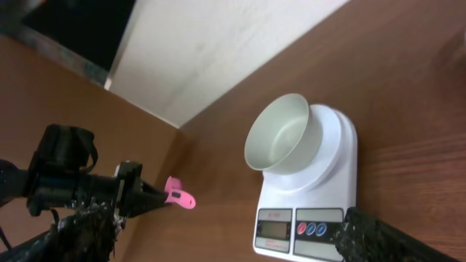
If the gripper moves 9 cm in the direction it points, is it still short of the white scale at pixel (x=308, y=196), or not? Yep.
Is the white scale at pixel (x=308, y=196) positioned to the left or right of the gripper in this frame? For the white scale at pixel (x=308, y=196), it's right.
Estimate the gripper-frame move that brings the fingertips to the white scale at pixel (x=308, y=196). Go 9.8 cm right, 13.2 cm down and 16.9 cm forward.
